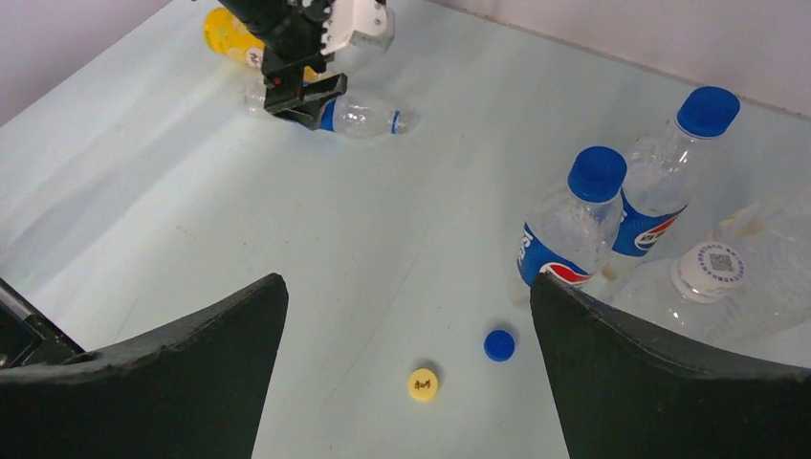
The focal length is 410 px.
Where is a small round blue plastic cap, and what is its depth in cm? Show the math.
Location: (499, 343)
Edges: (484, 345), (515, 345)
Size in pixels = 515 - 484 = 31 px
Real size: about 3.0 cm
Depth = focal length * real size / size in pixels = 410 * 3.0 / 31 = 39.7 cm
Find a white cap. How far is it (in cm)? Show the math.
Location: (708, 273)
Edges: (692, 249), (724, 295)
Size in pixels = sqrt((724 - 692)^2 + (295 - 249)^2) = 56 px
Real size: about 2.9 cm
Depth = focal length * real size / size in pixels = 410 * 2.9 / 56 = 21.2 cm
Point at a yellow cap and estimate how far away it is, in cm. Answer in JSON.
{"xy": [424, 382], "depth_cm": 39.8}
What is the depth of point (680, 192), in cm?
30.4
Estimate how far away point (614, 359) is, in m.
0.09
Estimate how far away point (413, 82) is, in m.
0.61
